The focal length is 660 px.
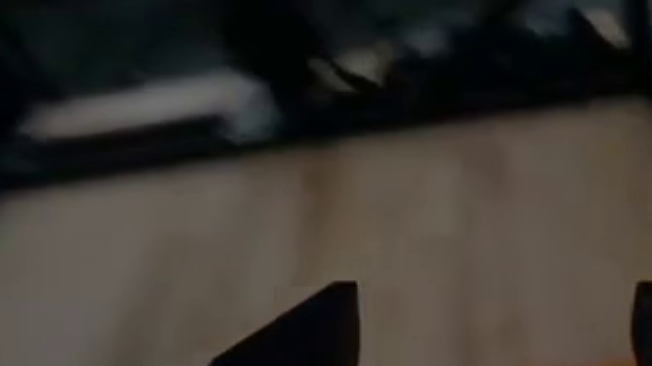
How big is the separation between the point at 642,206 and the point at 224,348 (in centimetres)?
34.8

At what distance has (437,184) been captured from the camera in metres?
0.594

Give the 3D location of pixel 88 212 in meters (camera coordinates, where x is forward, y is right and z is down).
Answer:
(0.730, -0.241, 0.031)

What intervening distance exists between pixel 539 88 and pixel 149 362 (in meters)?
0.427

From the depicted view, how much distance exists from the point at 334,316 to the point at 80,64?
10.455 feet

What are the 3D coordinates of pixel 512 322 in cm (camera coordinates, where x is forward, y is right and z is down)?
(45.1, 13.3, 9.9)

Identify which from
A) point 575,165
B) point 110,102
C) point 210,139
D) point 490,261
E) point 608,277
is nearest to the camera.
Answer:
point 608,277

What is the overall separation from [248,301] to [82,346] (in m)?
0.142

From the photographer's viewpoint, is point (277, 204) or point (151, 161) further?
point (151, 161)

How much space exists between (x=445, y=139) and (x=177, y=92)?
1.238 ft

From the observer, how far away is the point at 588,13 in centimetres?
68.8

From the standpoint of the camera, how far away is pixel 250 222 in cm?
63.5

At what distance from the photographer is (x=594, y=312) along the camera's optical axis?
1.424 feet

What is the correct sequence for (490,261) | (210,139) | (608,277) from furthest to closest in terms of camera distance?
(210,139) → (490,261) → (608,277)

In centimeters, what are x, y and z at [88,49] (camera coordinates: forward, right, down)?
(317.9, -104.0, -59.3)

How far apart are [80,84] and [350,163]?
249.0cm

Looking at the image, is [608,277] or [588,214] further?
[588,214]

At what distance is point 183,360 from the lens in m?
0.525

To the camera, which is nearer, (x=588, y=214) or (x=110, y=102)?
(x=588, y=214)

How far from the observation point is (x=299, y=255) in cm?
57.8

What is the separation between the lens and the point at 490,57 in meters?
0.672

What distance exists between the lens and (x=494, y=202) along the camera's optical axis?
0.553m

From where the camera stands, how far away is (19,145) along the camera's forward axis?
86.5 centimetres
